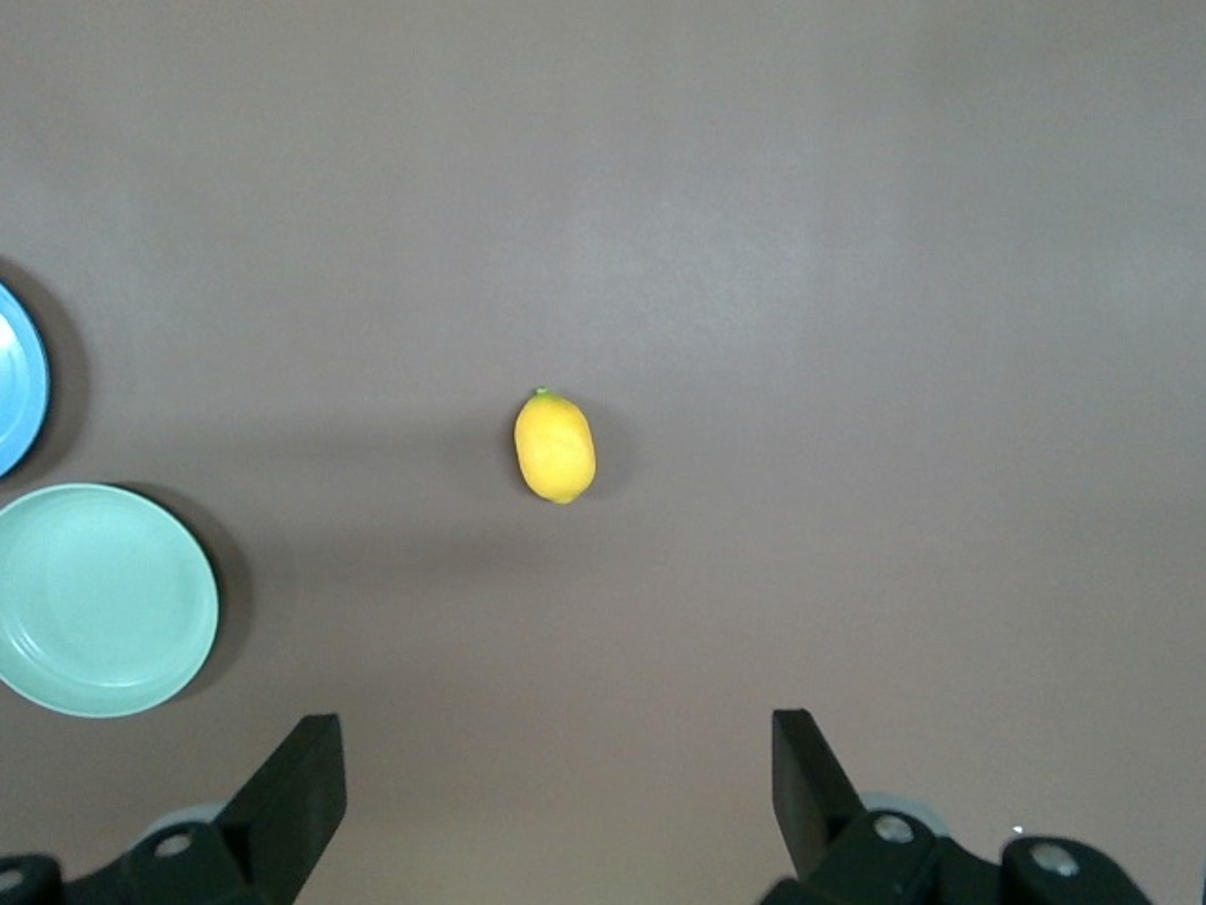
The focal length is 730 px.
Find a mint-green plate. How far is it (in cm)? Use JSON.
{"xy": [106, 583], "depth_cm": 60.4}
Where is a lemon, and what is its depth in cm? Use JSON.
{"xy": [554, 444], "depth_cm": 55.4}
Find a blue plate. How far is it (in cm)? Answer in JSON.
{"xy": [23, 353], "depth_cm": 56.4}
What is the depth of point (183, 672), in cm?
60.8
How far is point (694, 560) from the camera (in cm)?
63.3
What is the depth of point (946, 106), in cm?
57.9
